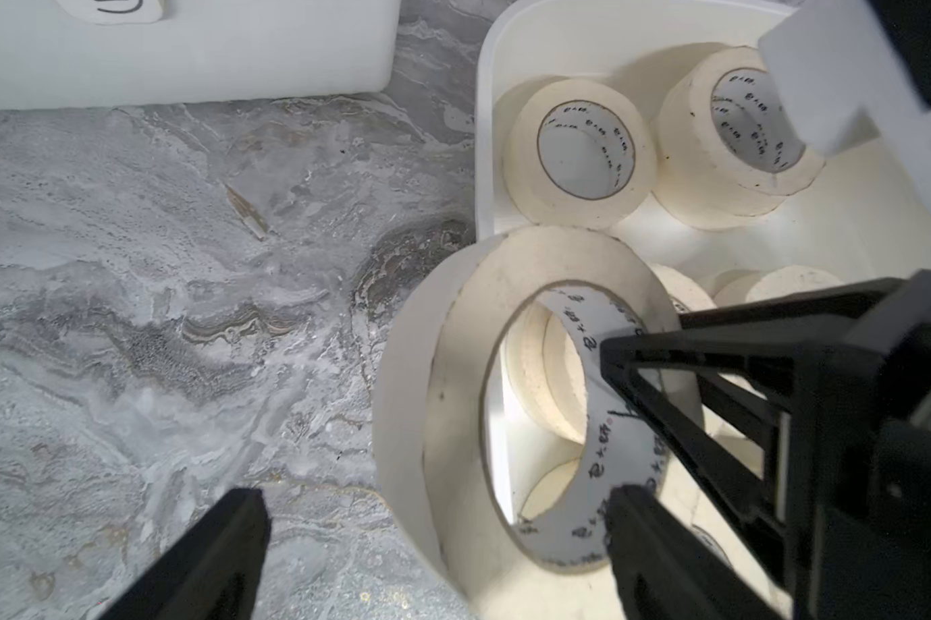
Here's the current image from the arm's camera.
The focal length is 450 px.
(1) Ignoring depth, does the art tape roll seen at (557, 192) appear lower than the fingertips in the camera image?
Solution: No.
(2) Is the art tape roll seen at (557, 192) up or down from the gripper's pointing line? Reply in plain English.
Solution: In gripper coordinates, pointing straight at the art tape roll seen at (557, 192) requires the gripper to move down.
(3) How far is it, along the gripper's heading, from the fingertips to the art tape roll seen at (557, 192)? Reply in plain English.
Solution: Along the gripper's pointing direction, the art tape roll seen at (557, 192) lies ahead of the fingertips by 10.3in.
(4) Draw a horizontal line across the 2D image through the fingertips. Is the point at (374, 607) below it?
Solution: Yes.
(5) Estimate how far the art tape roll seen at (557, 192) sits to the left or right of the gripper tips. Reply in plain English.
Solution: With respect to the gripper tips, the lateral displacement of the art tape roll seen at (557, 192) is 3.6in to the right.
